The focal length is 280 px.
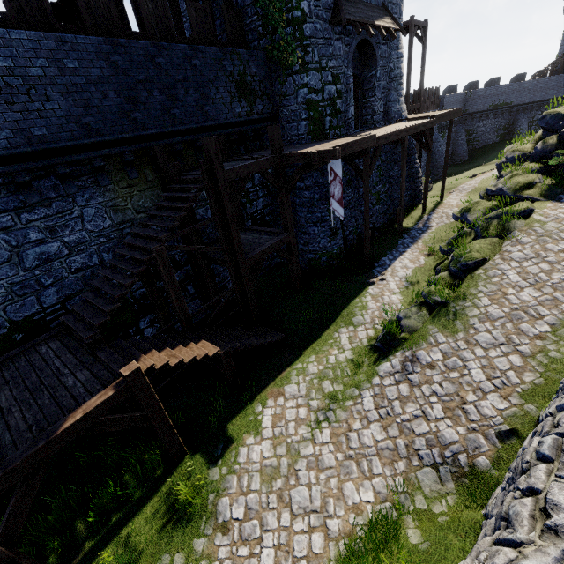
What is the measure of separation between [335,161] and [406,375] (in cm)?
800

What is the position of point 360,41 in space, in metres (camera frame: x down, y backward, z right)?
(-12.64, -14.84, 4.15)

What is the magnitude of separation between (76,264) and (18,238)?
61.8 inches

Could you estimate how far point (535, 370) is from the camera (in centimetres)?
677

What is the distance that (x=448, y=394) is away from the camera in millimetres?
7062

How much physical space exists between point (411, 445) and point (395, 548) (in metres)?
2.07

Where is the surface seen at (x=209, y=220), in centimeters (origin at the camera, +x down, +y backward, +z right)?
(-193, -891, -230)

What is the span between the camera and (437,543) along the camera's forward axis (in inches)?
180

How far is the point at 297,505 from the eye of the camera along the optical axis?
6.03m

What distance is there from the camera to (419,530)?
17.1ft

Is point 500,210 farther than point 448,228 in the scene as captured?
No

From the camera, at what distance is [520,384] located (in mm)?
6680

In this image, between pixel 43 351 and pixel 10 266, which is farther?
pixel 10 266

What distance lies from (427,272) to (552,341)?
6062 millimetres

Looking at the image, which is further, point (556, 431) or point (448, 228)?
point (448, 228)

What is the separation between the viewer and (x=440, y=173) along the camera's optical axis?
3488 cm

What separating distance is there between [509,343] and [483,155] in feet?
136

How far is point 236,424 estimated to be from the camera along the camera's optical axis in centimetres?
779

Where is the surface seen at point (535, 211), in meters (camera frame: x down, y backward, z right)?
(-2.88, -11.45, 10.28)

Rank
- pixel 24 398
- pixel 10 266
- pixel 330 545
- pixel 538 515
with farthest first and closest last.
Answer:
pixel 10 266 → pixel 24 398 → pixel 330 545 → pixel 538 515

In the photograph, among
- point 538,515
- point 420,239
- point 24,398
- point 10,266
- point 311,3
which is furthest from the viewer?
point 420,239

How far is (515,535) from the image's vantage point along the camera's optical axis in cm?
288

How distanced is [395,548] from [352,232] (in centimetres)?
1346
